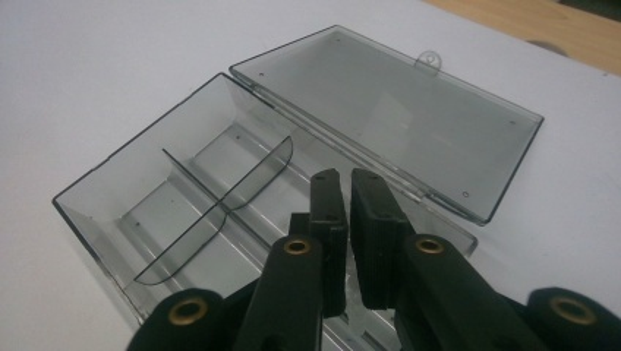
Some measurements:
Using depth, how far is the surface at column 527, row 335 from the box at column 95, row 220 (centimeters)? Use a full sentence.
The 3D distance between the surface at column 527, row 335 and the box at column 95, row 220 comes to 22.3 cm.

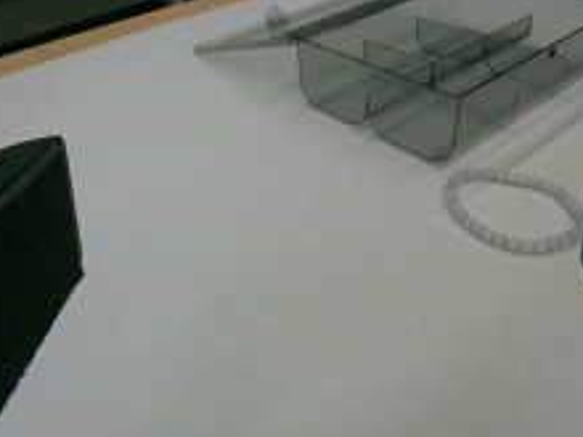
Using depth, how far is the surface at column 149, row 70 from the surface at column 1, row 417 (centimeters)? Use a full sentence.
The 3D distance between the surface at column 149, row 70 and the surface at column 1, row 417 comes to 30.0 cm.

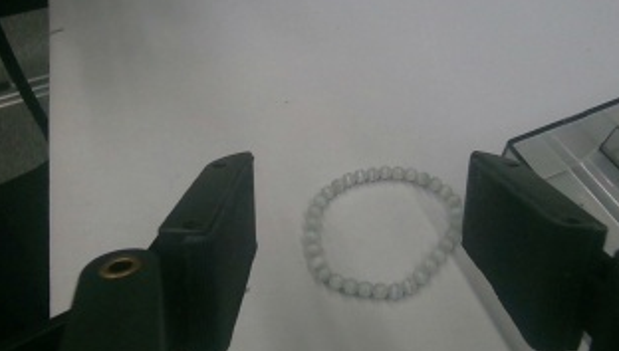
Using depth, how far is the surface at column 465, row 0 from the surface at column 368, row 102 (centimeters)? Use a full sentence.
The 3D distance between the surface at column 465, row 0 and the surface at column 368, row 102 comes to 10.9 cm.

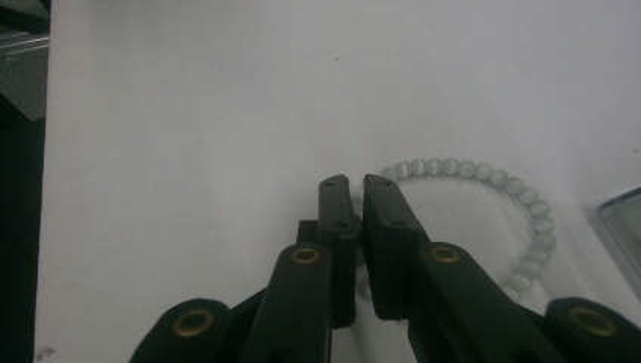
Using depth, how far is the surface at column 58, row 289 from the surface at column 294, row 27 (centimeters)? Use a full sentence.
The 3D distance between the surface at column 58, row 289 and the surface at column 294, row 27 comes to 13.2 cm.

